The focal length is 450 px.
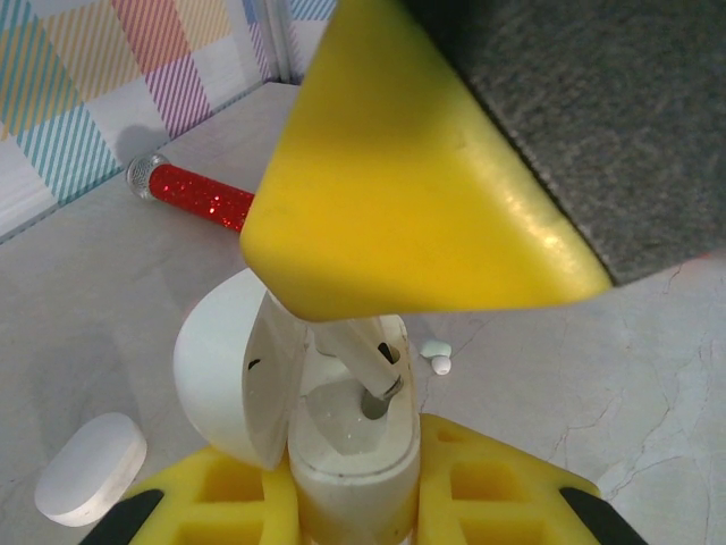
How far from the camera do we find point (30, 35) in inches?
17.89

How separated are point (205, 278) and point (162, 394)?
11.4cm

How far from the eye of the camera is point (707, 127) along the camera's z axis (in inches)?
1.36

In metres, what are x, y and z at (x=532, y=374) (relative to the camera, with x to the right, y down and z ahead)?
(0.114, 0.065, 0.286)

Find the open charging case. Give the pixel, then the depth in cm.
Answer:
(346,449), 6.2 cm

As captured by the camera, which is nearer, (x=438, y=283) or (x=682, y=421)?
(x=438, y=283)

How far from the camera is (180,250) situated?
0.420 m

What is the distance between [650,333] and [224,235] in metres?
0.361

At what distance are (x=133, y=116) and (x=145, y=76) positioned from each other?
0.054m

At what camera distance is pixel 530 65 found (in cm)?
3.2

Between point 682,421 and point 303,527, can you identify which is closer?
point 303,527

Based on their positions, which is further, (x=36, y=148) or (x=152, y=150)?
(x=152, y=150)

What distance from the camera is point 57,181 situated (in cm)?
51.3

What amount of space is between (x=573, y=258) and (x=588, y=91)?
0.013m

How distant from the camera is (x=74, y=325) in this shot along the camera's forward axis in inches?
14.24

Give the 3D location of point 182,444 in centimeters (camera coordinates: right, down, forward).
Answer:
(-10.8, 10.6, 27.5)

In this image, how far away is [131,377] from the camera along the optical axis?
0.316 metres

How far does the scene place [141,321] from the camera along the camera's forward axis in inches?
14.01
